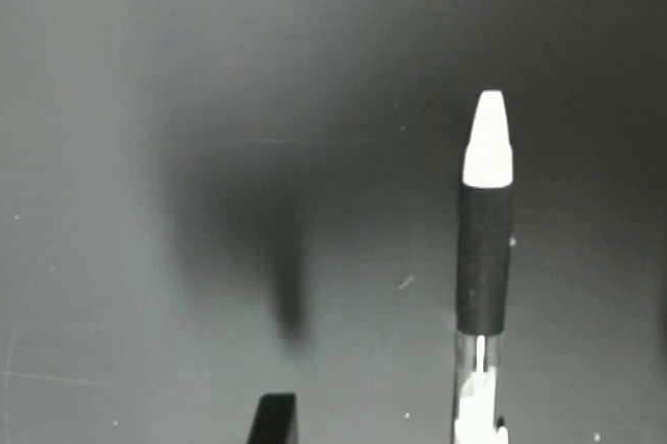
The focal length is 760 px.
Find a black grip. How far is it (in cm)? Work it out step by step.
Position in the image: (485, 202)
Endpoints: (482, 335), (486, 189)
Apparent size = sqrt((486 - 482)^2 + (335 - 189)^2) = 146 px
Real size ≈ 3.6 cm
Depth = focal length * real size / apparent size = 760 * 3.6 / 146 = 18.7 cm
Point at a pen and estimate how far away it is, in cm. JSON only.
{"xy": [480, 440], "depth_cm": 19.9}
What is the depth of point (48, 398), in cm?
19.4
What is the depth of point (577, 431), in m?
0.20
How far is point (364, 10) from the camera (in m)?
0.16
